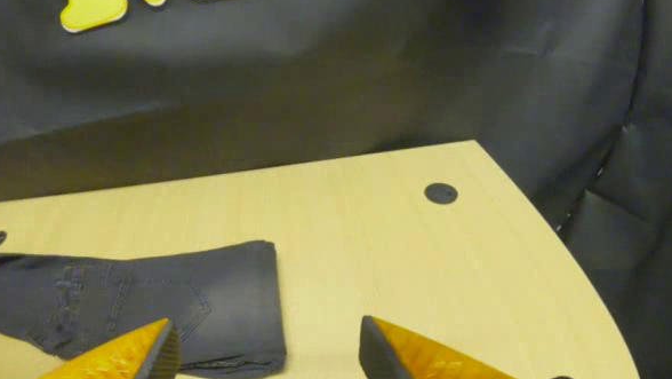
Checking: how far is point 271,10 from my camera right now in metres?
0.451 metres
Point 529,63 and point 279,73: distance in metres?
0.448 metres
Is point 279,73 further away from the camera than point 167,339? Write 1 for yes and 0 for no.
1
